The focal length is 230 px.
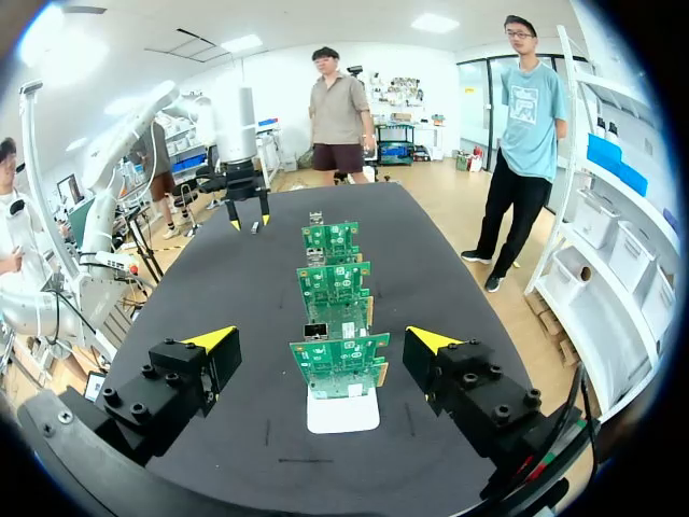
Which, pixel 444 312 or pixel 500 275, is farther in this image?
pixel 500 275

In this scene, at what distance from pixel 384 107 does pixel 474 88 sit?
190.8cm

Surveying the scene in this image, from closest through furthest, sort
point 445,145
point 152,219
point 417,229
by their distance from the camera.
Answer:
point 417,229 → point 152,219 → point 445,145

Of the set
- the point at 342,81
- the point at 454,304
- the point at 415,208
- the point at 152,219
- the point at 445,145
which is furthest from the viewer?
the point at 445,145

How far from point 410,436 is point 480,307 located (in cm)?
23.1

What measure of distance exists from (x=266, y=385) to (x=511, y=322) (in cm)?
139.9

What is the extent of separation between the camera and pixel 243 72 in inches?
108.02

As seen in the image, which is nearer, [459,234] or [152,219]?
[459,234]

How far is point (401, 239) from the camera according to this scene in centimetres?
48.4

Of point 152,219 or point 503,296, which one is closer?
point 503,296

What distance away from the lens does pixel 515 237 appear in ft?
3.340

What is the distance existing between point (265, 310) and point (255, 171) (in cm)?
33.4

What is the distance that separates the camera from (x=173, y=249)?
2115 millimetres

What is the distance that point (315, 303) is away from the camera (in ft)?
0.731

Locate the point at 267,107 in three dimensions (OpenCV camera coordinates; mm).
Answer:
(-1054, -2412, 3136)

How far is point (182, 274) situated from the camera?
1.510ft

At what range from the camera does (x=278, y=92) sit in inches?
118.51

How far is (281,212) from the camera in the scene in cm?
66.3

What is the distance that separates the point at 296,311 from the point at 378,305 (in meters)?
0.129

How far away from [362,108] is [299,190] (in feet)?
2.701

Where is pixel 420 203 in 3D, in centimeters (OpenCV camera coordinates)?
(98.5, -53.5, 232.9)

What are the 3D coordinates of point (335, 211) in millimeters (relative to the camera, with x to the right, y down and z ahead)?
(13, -111, 627)

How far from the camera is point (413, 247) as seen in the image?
457 mm
